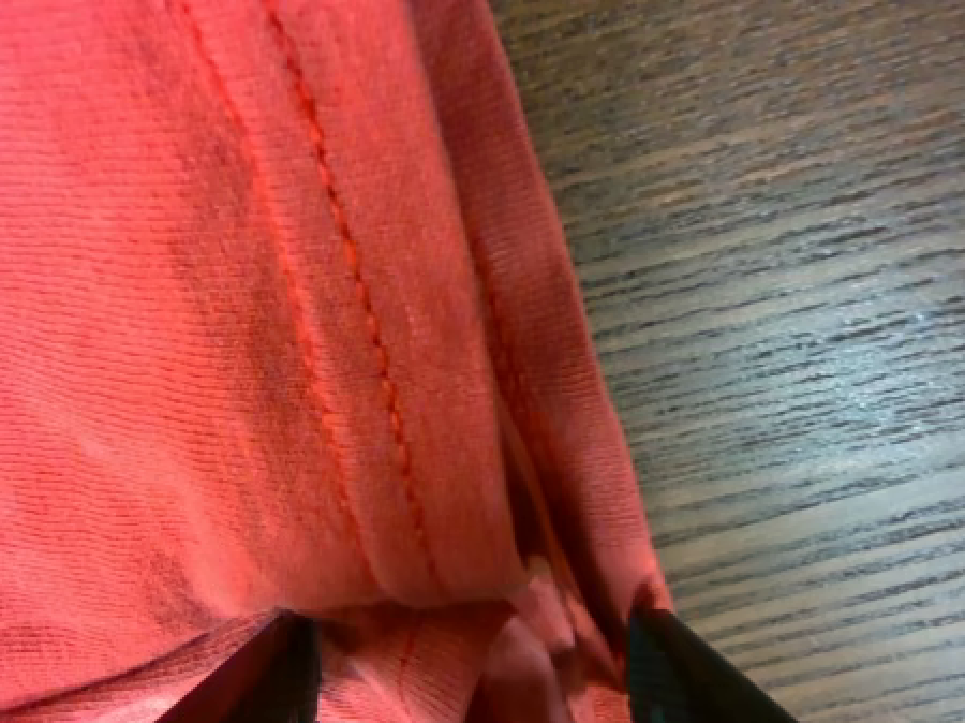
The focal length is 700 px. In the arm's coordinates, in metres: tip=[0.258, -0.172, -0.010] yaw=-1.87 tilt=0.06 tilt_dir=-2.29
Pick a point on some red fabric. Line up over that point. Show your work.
Red fabric: pixel (200, 363)
Going straight down, the gripper lands at: (485, 639)
Gap right in the picture ≈ -0.029 m
Gap up in the picture ≈ 0.043 m
Picture right, in the arm's axes = (cos(yaw), sin(yaw)) = (cos(-1.87), sin(-1.87)) = (-0.295, -0.956)
Picture up, in the arm's axes = (-sin(yaw), cos(yaw)) = (0.956, -0.295)
Move = gap right × picture right + gap up × picture up = -0.029 × (-0.295, -0.956) + 0.043 × (0.956, -0.295) = (0.050, 0.015) m
New position = tip + move = (0.258, -0.172) + (0.050, 0.015) = (0.308, -0.157) m
Length of the move = √(0.050² + 0.015²) = 0.052 m
Already lined up (within 0.02 m)? 0.052 ≥ 0.02, so no
